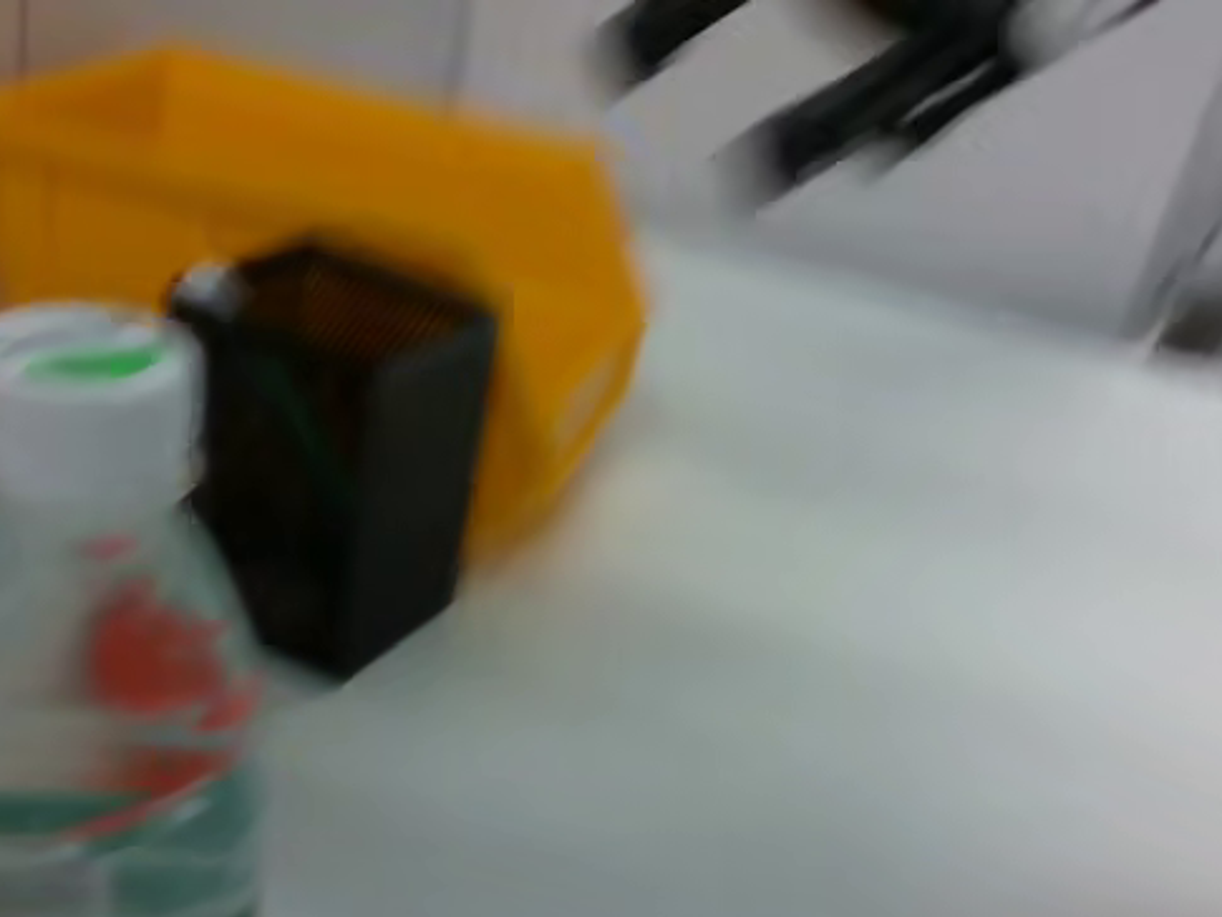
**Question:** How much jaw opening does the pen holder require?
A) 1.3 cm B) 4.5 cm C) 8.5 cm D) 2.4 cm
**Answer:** C)

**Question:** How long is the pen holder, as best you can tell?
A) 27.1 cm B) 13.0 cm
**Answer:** B)

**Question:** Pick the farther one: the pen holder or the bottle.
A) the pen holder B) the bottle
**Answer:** A)

